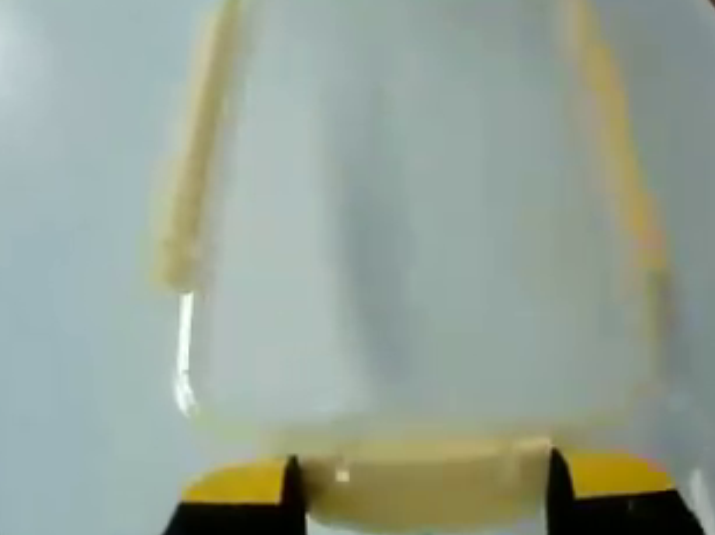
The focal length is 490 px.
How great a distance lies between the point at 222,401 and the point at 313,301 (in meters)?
0.070

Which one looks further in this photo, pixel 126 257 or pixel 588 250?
pixel 126 257

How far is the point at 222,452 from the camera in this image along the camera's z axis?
23.2 cm

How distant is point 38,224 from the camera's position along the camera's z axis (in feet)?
0.999

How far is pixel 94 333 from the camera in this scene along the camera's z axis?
268 millimetres

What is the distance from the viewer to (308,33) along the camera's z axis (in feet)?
0.943

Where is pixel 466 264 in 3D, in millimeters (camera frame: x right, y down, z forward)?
(51, -1, 228)

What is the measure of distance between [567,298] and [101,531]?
29.3cm

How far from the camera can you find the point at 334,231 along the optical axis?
0.721 ft

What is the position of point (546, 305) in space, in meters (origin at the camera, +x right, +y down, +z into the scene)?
(0.086, 0.019, 0.215)

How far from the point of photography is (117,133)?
306mm

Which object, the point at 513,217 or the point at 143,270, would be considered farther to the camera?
the point at 143,270

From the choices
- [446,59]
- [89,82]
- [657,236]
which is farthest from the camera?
[89,82]

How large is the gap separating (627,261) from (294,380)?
16.9cm

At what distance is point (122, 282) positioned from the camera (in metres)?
0.272

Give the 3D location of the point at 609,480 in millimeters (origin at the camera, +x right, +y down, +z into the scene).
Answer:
(50, 45, 84)

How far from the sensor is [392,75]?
0.780 ft

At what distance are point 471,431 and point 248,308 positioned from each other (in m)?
0.125

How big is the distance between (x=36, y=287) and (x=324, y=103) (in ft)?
0.775

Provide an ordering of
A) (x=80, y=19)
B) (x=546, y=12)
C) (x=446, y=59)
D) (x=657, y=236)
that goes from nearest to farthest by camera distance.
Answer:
(x=657, y=236) → (x=446, y=59) → (x=546, y=12) → (x=80, y=19)

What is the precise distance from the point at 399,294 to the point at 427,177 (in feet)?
0.179

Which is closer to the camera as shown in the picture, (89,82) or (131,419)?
(131,419)

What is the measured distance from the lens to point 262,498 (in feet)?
0.305
